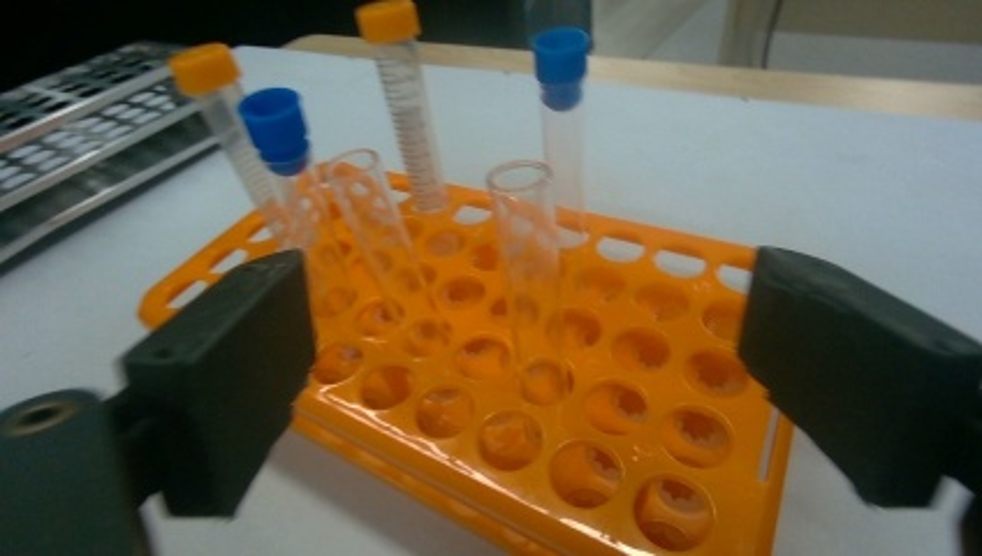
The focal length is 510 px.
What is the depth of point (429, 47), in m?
0.604
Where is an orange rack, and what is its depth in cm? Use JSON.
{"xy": [633, 469], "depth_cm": 13.1}
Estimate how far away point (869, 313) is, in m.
0.070
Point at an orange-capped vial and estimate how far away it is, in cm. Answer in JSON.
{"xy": [202, 63], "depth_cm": 17.1}
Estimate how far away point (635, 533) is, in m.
0.118
